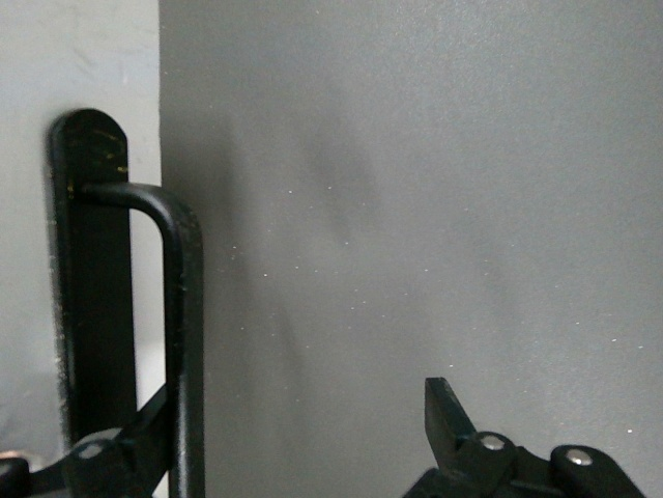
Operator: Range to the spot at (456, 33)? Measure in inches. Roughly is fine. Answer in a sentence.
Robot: It's about 9 inches away.
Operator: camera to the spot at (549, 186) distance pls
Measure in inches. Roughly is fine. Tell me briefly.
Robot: 10 inches or so.
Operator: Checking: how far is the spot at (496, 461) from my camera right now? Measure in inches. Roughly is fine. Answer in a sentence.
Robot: It's roughly 4 inches from the lens.
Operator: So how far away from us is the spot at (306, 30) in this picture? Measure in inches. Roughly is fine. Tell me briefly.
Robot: Depth: 10 inches.
